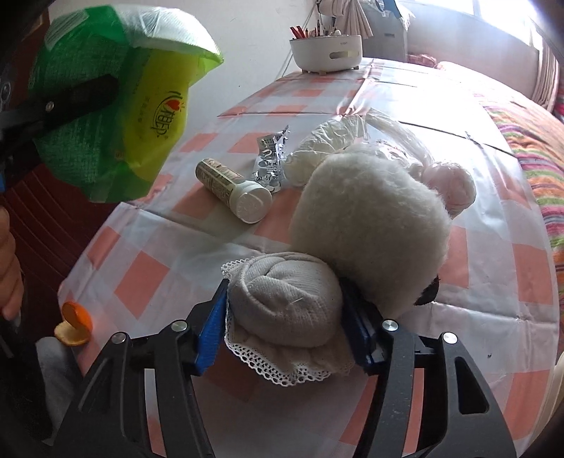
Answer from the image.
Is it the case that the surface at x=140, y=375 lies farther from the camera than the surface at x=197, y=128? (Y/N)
N

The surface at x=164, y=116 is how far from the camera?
9.6 cm

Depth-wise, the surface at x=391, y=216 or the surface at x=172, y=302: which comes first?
the surface at x=391, y=216

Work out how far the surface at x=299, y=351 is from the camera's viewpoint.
9.4 cm

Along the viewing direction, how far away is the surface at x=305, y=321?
8.8 cm

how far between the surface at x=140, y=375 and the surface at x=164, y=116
12.6 cm

